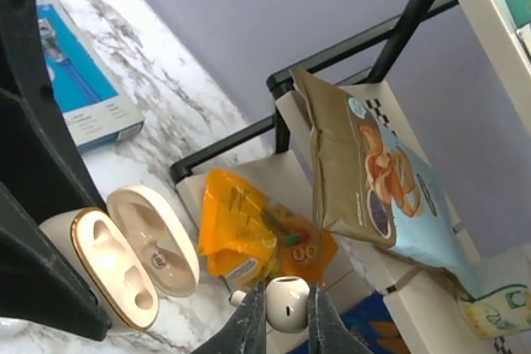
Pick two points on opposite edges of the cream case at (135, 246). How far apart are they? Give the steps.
Actual size ≈ 4.0 cm
Edges: (86, 281), (177, 218)
Size in the image = √((177 - 86)² + (281 - 218)²) = 111 px
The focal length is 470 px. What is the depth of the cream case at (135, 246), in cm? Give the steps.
Distance from the camera = focal length · actual size / size in the image = 470 · 4.0 / 111 = 16.9 cm
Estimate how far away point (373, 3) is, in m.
0.633
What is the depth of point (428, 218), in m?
0.502
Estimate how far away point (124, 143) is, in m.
0.606
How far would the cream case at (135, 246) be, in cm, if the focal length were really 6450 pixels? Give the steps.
Distance from the camera = focal length · actual size / size in the image = 6450 · 4.0 / 111 = 232.4 cm
